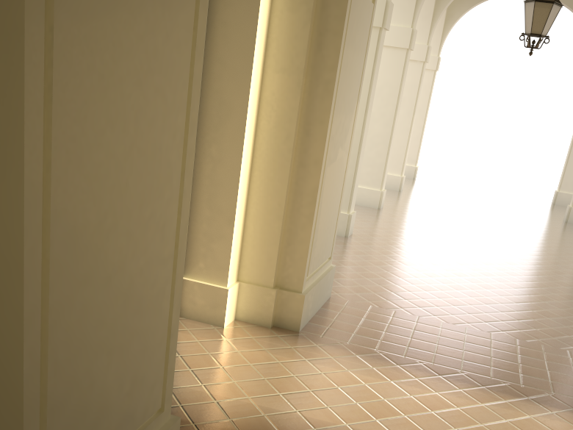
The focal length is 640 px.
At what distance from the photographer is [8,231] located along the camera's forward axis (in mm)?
2326

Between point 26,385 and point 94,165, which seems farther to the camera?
point 94,165

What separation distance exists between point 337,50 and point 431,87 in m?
16.7

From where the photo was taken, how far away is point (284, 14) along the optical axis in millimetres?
6391

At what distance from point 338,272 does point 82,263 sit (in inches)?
276

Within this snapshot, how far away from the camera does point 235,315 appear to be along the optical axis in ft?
22.8

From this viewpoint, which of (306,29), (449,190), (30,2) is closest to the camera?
(30,2)

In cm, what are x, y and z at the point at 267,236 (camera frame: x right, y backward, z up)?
(-20, -676, -23)

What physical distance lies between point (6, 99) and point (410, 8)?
1368 cm

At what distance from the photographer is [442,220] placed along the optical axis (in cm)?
1535

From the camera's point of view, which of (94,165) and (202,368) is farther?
(202,368)

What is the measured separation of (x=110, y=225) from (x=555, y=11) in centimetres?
788

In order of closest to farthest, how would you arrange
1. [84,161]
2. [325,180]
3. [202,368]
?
[84,161] < [202,368] < [325,180]

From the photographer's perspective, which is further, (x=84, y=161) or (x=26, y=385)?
(x=84, y=161)

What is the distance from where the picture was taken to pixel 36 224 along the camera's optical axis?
7.77ft

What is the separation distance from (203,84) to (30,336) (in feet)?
14.2

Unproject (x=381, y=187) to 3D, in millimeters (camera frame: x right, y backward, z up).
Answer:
(2256, -15558, 638)

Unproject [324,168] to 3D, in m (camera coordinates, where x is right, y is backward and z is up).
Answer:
(0.39, -6.74, 0.46)

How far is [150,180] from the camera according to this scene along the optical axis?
3.16m

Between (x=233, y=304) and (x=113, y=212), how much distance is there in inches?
161

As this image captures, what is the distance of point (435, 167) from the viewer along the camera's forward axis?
1113 inches

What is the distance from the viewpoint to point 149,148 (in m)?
3.10

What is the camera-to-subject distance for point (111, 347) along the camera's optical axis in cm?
304
